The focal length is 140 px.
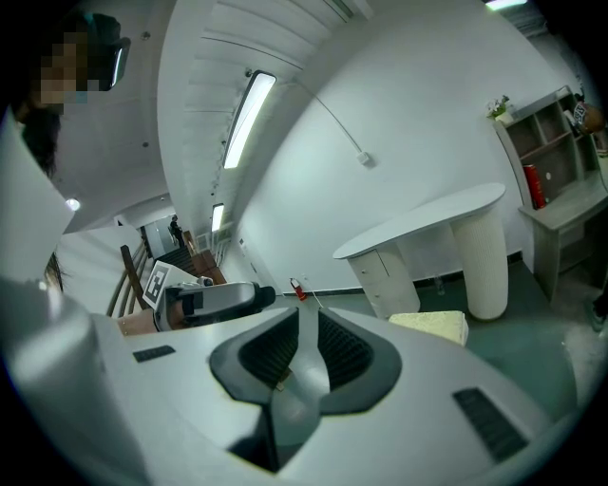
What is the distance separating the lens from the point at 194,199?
211.2cm

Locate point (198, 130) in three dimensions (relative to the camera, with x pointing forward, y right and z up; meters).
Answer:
(1.128, -1.188, 1.200)

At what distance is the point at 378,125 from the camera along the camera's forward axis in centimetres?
87.2

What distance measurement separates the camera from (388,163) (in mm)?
963

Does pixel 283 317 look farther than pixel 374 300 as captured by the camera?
No

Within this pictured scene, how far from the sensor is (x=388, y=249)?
85.9cm

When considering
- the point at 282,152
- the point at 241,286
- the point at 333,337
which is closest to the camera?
the point at 333,337

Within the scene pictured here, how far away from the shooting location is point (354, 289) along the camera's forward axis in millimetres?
1670

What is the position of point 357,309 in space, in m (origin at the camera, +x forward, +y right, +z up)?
(1.397, 0.554, -0.759)

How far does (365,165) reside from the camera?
1.09 m

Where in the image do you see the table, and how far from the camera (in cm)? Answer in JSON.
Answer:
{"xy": [427, 221], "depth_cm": 58.0}

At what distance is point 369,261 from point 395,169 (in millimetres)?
745

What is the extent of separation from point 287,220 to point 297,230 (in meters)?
0.21

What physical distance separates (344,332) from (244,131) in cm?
172.7

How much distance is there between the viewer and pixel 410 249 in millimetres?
1062

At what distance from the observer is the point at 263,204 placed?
7.259 feet

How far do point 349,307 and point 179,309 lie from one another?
5.566 ft

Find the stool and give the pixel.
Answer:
(431, 326)

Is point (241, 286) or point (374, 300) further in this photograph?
point (374, 300)
